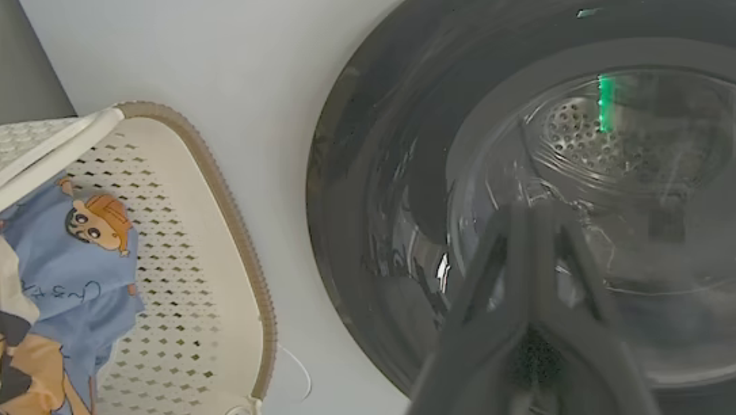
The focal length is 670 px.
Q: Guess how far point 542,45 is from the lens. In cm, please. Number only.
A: 36.7
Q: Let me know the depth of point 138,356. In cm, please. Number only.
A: 63.1
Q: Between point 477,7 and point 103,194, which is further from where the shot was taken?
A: point 103,194
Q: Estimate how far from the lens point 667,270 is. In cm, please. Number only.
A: 51.3
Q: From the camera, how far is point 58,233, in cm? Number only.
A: 52.2
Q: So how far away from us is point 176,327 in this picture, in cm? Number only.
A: 62.0
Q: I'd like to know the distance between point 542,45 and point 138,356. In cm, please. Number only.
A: 43.2
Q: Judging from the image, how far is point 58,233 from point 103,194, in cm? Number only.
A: 4.1
